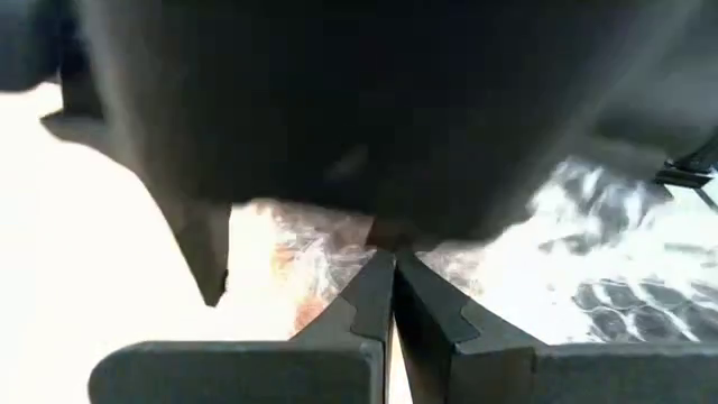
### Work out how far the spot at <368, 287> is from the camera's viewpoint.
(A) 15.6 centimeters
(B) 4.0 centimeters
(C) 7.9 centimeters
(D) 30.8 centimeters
C

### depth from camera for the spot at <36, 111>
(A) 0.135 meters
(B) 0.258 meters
B

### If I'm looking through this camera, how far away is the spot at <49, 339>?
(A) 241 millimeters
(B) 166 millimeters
B

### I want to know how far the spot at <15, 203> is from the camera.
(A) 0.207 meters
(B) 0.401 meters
A

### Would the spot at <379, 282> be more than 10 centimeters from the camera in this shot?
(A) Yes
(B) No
B

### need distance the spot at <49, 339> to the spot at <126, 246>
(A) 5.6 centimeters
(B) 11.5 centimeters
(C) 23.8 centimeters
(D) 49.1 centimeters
A

